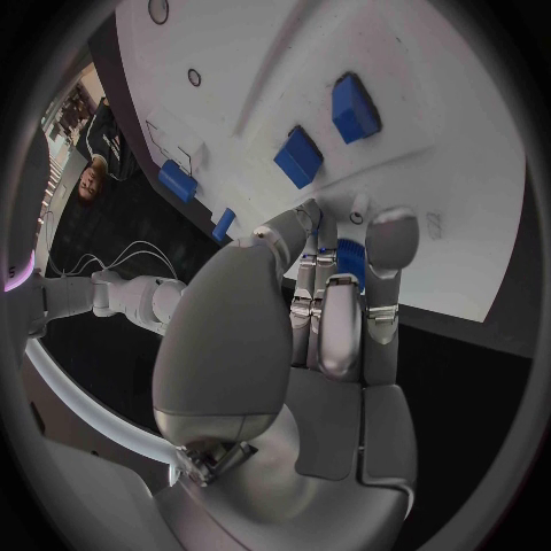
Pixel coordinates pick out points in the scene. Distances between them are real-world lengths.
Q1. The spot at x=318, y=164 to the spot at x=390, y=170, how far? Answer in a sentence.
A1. Going straight from the spot at x=318, y=164 to the spot at x=390, y=170 covers 4.2 centimeters.

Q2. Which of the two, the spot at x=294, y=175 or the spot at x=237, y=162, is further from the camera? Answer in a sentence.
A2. Of the two, the spot at x=294, y=175 and the spot at x=237, y=162, the farther is the spot at x=237, y=162.

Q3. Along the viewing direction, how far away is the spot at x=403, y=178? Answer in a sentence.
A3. The camera depth at the spot at x=403, y=178 is 6.2 centimeters.

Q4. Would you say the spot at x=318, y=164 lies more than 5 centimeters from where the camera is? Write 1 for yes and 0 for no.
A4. 1

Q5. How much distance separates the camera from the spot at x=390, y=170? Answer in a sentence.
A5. The spot at x=390, y=170 lies at roughly 6.4 centimeters from the camera.

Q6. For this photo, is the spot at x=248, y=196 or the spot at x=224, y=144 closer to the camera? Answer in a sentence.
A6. Of the spot at x=248, y=196 and the spot at x=224, y=144, nearest the camera position is the spot at x=224, y=144.

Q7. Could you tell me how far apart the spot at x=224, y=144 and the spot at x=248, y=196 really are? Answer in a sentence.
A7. From the spot at x=224, y=144 to the spot at x=248, y=196 it is 5.8 centimeters.

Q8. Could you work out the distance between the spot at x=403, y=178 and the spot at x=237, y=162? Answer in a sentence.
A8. The distance separating the spot at x=403, y=178 and the spot at x=237, y=162 is roughly 13.7 centimeters.

